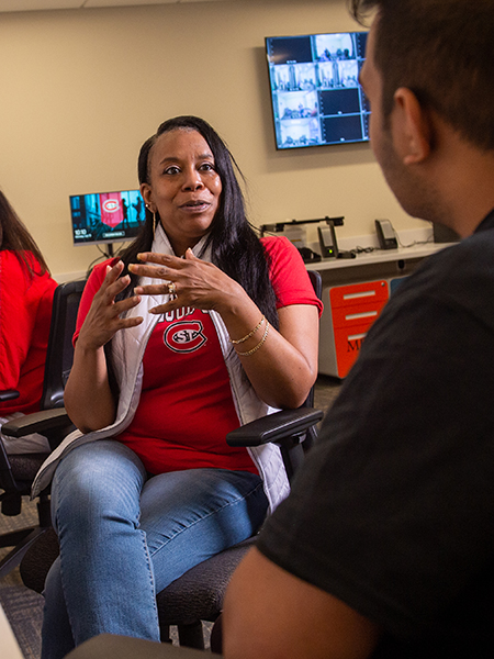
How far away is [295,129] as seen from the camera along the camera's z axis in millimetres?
4820

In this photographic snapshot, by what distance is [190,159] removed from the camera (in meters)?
1.71

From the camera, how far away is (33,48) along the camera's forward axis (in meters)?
4.35

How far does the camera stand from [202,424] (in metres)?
1.46

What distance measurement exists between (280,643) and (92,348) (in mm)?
1066

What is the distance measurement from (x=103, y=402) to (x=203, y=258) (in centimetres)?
43

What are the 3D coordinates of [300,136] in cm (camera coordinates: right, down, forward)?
(39, -140, 484)

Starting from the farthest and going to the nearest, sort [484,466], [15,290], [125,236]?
1. [125,236]
2. [15,290]
3. [484,466]

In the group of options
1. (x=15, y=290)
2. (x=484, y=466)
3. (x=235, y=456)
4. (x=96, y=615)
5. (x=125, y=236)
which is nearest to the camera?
(x=484, y=466)

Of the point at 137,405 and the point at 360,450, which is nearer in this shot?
the point at 360,450

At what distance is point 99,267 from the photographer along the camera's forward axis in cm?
169

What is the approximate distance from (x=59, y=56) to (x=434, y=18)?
4.39m

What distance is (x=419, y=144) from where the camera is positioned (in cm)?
56

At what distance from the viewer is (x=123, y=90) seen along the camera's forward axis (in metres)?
4.54

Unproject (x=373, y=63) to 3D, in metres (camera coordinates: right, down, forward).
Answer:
(0.12, -0.25, 0.62)

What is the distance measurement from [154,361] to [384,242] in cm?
375

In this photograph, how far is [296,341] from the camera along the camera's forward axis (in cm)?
151

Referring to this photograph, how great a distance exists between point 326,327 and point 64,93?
7.74 ft

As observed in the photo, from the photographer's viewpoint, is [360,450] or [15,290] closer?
[360,450]

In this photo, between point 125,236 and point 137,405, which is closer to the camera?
point 137,405

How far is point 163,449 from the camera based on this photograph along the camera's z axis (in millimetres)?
1467

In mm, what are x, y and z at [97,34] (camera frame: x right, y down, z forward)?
(-1005, -1977, 4465)

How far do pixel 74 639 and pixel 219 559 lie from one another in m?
0.28
